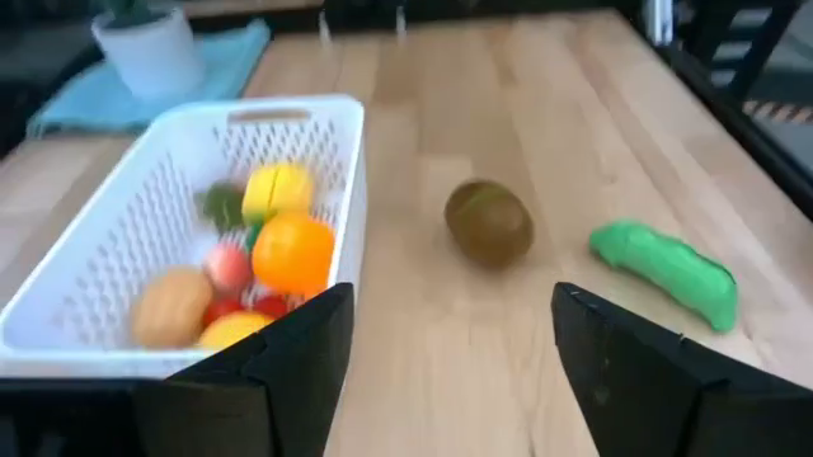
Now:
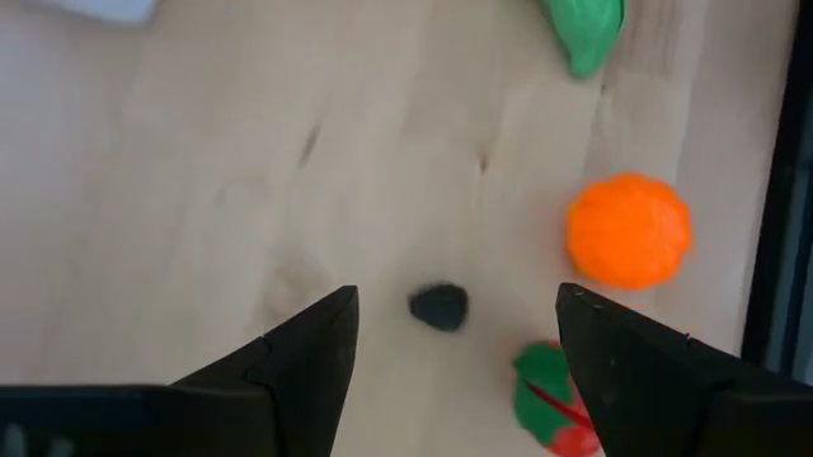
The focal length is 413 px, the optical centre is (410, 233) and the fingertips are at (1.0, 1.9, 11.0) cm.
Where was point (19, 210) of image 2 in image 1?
out of view
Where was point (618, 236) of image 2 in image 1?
out of view
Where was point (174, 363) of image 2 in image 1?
out of view
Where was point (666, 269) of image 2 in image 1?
out of view
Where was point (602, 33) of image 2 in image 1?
[727, 295]
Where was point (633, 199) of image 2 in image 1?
out of view
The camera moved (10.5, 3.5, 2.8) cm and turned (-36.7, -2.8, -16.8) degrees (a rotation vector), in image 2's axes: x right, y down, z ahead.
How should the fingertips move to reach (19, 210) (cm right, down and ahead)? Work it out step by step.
In image 1: out of view, so can't triangulate
Estimated depth ≈ 17.8 cm
Right of the camera ≈ -17.1 cm
Down from the camera ≈ -1.0 cm
From the fingertips = (right, down, depth) - fingertips = (-17.1, -1.0, 17.8) - (1.0, 1.9, 11.0) = (-18.1, -2.9, 6.8) cm
Would the fingertips close on that exact spot? no
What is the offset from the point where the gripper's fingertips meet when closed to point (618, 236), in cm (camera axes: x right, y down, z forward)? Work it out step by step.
In image 1: out of view, so can't triangulate
Estimated depth ≈ 15.9 cm
Right of the camera = (x - centre x) × depth / focal length = (618 - 410) × 15.9 / 413 = 8.0 cm
Down from the camera = (y - centre y) × depth / focal length = (236 - 233) × 15.9 / 413 = 0.1 cm
From the fingertips = (right, down, depth) - fingertips = (8.0, 0.1, 15.9) - (1.0, 1.9, 11.0) = (7.0, -1.8, 4.9) cm
Would the fingertips close on that exact spot? no
